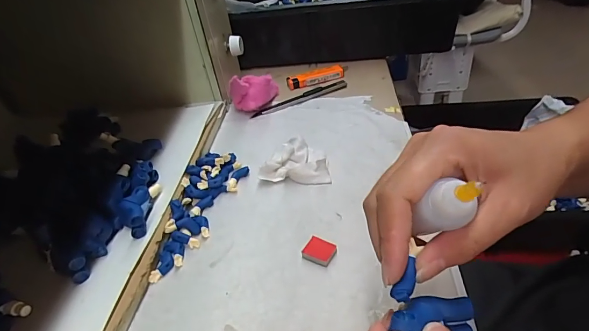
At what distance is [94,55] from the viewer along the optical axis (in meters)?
0.426

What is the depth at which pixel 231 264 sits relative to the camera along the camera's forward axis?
289mm

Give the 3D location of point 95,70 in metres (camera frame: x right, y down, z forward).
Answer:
(-0.236, -0.113, 0.435)

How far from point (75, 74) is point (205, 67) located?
0.151m

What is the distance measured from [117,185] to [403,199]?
0.246 m

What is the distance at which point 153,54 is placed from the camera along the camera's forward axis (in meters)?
0.435

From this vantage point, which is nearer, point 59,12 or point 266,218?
point 266,218

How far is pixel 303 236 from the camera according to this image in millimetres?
300

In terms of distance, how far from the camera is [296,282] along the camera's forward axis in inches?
10.61

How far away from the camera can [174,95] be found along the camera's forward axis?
1.519 feet

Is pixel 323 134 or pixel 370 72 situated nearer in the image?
pixel 323 134

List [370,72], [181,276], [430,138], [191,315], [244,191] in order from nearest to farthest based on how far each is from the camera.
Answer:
[430,138] < [191,315] < [181,276] < [244,191] < [370,72]

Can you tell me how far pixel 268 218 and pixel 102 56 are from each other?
287mm

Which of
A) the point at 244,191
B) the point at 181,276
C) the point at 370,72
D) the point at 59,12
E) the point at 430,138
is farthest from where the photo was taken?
the point at 370,72

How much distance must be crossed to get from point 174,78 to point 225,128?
8.8cm

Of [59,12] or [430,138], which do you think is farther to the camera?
[59,12]

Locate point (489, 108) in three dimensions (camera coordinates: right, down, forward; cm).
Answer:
(38.0, -11.1, 71.2)

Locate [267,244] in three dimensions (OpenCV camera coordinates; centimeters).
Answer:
(-2.2, 6.5, 30.1)

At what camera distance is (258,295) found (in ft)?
0.868

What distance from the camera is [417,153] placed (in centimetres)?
17.2

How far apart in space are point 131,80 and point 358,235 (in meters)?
0.336

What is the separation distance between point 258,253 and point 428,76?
1.160 meters

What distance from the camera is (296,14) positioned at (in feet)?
1.662
